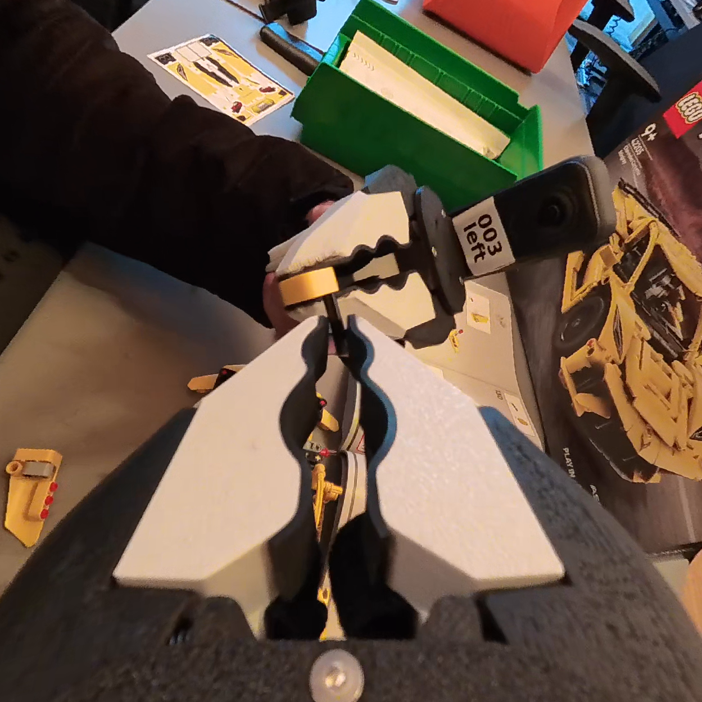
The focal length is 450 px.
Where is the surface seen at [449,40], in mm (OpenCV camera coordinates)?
(193, -599, 910)

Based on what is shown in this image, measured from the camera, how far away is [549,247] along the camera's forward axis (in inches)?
9.57

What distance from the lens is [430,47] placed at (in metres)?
0.62

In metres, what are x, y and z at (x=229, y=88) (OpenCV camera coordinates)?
(-0.146, -0.313, 0.557)

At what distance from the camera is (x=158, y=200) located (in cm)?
31.1

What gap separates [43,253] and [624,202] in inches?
20.48

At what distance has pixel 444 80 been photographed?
646 mm

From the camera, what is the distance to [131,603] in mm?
59

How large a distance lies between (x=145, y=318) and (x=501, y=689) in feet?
1.21

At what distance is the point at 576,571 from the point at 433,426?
3.5 cm

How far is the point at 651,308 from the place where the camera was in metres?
0.40

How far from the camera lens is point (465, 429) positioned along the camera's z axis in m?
0.09

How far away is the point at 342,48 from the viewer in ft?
2.04

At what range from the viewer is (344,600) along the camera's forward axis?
0.30 metres

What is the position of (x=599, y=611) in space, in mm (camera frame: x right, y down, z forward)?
(33, 35, 59)
